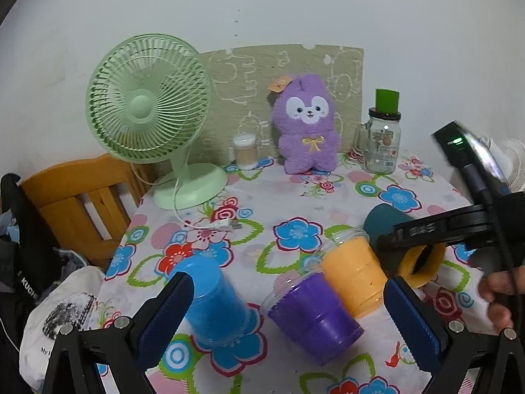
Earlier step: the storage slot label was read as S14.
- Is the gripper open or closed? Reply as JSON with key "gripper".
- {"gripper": "open"}
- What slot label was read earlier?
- The slot label read earlier was S14.
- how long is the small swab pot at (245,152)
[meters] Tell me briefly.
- The physical length of the small swab pot at (245,152) comes to roughly 0.086 m.
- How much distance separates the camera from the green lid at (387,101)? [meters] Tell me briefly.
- Looking through the camera, the green lid at (387,101) is about 0.402 m away.
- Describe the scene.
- A table with a floral cloth holds several colored cups, a green fan, a purple plush toy and a glass jar with a green lid. A wooden chair with bags on it stands to the left, and a hand holds a black device on the right. Dark gripper fingers reach in from the bottom.
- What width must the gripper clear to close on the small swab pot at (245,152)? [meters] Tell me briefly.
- The small swab pot at (245,152) has a width of 0.057 m.
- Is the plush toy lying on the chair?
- No, it's on the table.
